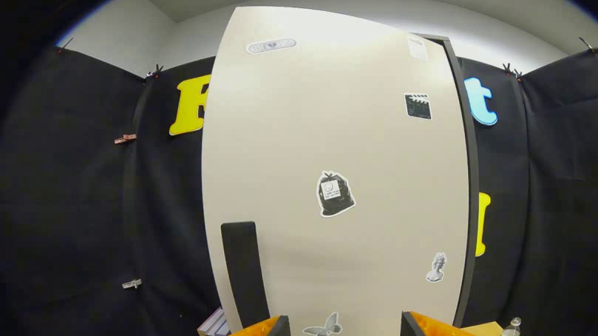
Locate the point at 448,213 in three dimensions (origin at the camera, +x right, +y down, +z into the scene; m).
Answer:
(0.203, 0.065, 0.281)

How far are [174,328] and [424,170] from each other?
116.7 centimetres

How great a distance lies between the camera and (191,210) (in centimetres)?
82.2

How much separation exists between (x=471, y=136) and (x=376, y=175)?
0.610ft

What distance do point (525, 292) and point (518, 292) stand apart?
49mm

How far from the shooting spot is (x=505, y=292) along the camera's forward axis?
66.9 centimetres

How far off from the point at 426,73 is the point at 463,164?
0.169 metres

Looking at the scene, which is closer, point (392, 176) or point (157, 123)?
point (392, 176)

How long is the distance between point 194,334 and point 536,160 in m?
1.789

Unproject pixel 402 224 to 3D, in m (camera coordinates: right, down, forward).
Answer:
(0.127, 0.078, 0.271)

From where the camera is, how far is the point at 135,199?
0.819 meters

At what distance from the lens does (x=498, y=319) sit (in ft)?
2.132

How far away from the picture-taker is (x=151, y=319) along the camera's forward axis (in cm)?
71.3

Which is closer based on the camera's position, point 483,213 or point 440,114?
point 440,114

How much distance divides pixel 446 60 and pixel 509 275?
1097 mm

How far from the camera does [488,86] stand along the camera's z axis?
0.807 metres

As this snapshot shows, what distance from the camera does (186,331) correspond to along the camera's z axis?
0.754 metres

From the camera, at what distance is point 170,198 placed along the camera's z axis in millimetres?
831

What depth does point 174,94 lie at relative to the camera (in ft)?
2.899

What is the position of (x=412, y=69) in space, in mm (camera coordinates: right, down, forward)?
(153, -178, 305)

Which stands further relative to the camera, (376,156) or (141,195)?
(141,195)
